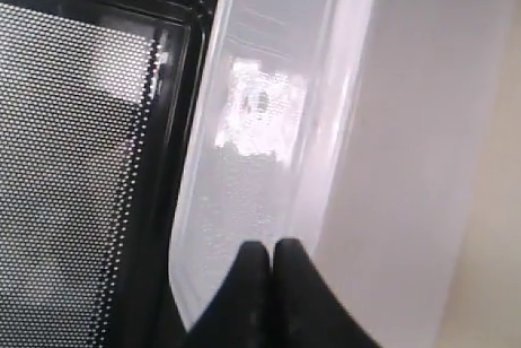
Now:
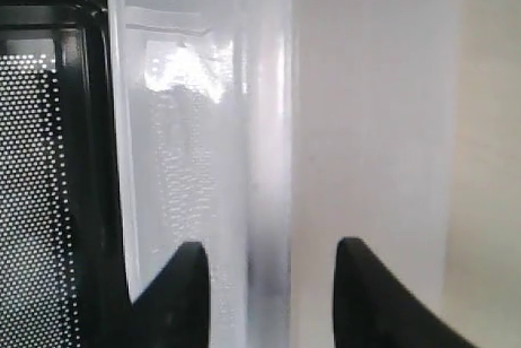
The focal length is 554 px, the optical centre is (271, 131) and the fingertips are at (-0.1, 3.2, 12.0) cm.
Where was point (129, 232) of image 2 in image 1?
[181, 208]
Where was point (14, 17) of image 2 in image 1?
[133, 2]
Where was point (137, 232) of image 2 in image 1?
[189, 207]
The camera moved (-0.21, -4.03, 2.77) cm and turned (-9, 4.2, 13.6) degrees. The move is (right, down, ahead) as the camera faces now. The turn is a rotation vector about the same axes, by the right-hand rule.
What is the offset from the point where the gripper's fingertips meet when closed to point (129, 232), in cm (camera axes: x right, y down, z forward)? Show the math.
In image 1: (181, 208)
Lens distortion: small
With the camera's turn undone = (181, 208) rotated by (9, -4.2, -13.6) degrees = (151, 145)
Disparity in y = 145 − 232 = -87 px
Pixels from centre = 145 − 131 = 14 px
Depth = (focal length × move down − pixels from centre × move ahead) ÷ disparity = (554 × (-4.03) − 14 × 2.77) ÷ (-87) = (-2232.62 − 38.78) ÷ (-87) = -2271.4 ÷ (-87) = 26.1 cm
Right of the camera = (x − centre x) × depth ÷ focal length = (129 − 271) × 26.1 ÷ 554 = -6.7 cm
Down from the camera = (y − centre y) × depth ÷ focal length = (232 − 131) × 26.1 ÷ 554 = 4.8 cm
Offset = (right, down, depth) − fingertips = (-6.7, 4.8, 26.1) − (-0.1, 3.2, 12.0) = (-6.6, 1.6, 14.1) cm
Between the fingers? no
